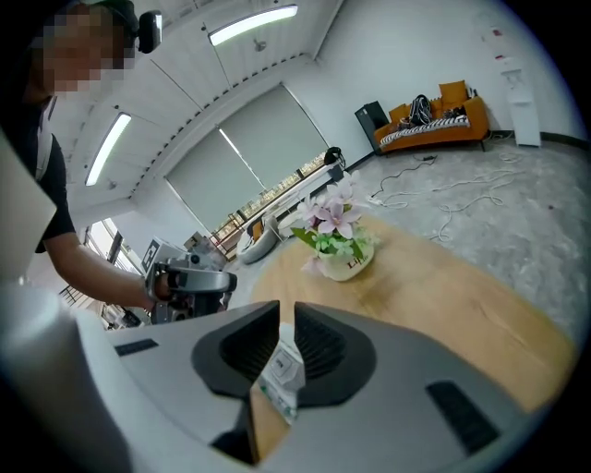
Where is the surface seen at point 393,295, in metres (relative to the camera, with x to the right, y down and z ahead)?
(0.180, 0.102, 0.196)

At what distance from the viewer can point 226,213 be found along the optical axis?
3275mm

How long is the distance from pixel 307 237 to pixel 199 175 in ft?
12.019

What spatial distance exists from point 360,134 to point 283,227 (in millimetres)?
3073

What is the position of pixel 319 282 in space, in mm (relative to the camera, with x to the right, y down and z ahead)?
(77, 119, 343)

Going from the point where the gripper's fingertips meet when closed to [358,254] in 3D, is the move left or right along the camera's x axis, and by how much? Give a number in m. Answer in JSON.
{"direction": "right", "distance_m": 0.119}

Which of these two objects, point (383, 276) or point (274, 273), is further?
point (274, 273)

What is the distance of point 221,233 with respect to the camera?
3420mm

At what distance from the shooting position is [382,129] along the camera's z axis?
188.5 centimetres

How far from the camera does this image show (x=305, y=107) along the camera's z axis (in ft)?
8.268

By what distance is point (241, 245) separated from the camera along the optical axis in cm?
250.4

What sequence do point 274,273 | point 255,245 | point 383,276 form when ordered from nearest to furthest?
point 383,276 → point 274,273 → point 255,245

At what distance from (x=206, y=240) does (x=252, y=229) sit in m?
1.410

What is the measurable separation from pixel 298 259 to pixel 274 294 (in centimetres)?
15.0

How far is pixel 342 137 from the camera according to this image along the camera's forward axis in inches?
109.11

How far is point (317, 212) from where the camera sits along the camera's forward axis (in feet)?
0.760

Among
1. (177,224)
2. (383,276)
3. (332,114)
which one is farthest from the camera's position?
(177,224)

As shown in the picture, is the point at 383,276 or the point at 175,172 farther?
the point at 175,172

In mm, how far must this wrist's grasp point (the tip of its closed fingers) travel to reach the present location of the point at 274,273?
420

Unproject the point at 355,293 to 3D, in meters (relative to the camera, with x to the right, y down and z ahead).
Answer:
(0.134, 0.114, 0.251)

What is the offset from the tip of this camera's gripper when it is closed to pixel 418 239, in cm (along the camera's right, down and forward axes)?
(28.6, -4.5, 12.9)

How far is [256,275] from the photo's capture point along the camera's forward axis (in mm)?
1763

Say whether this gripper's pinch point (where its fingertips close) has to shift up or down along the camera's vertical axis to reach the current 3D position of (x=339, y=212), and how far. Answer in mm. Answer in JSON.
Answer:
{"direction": "up", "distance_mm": 90}

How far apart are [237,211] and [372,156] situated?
359.8 centimetres

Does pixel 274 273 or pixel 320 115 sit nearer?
pixel 274 273

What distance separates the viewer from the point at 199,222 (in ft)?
10.448

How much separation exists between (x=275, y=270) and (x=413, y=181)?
165.3 cm
